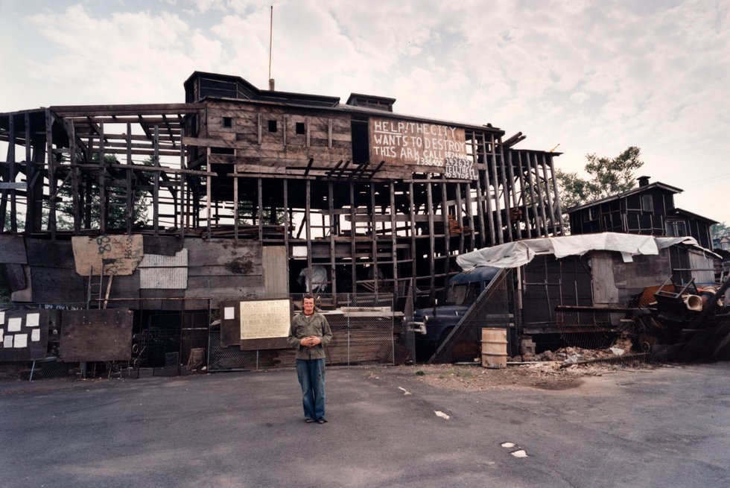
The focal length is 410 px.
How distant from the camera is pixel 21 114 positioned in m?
15.1

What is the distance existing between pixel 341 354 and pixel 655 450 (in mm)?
8586

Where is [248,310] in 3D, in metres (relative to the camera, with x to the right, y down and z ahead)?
(-3.43, 1.95, 12.04)

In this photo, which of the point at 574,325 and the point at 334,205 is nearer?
the point at 574,325

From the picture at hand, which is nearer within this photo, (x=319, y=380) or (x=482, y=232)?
(x=319, y=380)

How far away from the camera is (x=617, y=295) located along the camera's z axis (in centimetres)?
1463

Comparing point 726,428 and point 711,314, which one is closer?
point 726,428

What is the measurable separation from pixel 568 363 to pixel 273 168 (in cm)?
1327

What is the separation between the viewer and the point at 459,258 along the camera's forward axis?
17469 millimetres

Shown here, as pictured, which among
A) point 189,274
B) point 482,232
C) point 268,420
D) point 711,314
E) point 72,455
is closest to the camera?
point 72,455

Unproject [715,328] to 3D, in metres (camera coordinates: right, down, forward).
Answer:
(10.16, 2.44, 11.85)

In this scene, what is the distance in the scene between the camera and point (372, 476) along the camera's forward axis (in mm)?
4215

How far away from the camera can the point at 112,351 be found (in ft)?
37.8

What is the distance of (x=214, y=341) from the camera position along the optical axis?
12.1 m

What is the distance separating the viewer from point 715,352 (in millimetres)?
12242

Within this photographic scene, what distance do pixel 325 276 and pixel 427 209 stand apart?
6.70 m

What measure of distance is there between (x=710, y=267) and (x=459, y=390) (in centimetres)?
1478

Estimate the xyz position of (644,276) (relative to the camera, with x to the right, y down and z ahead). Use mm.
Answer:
(10317, 1181, 15086)

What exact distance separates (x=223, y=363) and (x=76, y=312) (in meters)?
4.27

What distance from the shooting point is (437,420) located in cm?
638

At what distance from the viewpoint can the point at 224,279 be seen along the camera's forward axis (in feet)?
49.7

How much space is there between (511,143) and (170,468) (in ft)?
69.1

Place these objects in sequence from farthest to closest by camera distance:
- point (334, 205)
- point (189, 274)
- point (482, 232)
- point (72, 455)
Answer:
point (334, 205) > point (482, 232) > point (189, 274) > point (72, 455)
